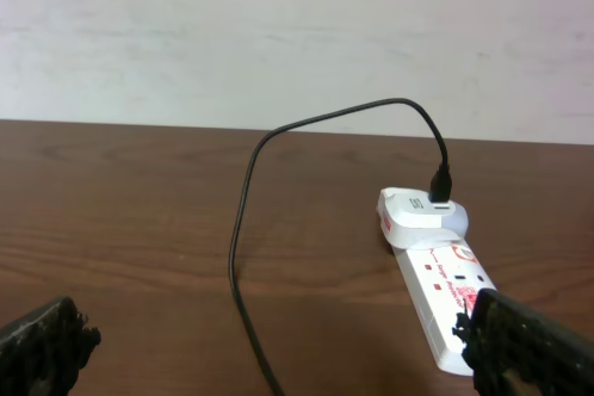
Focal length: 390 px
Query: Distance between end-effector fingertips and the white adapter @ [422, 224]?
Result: Distance is 268 mm.
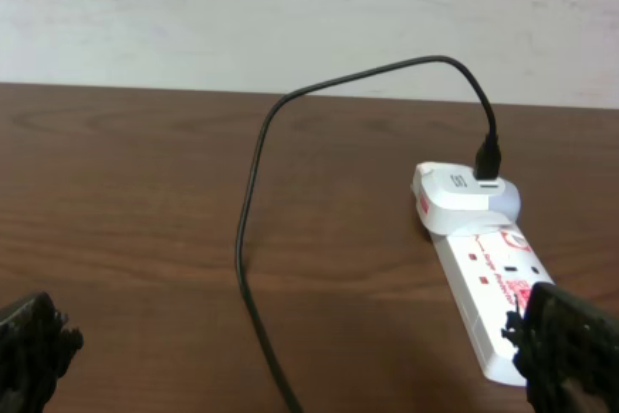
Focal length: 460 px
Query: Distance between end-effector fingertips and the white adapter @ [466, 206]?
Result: Distance is 268 mm.
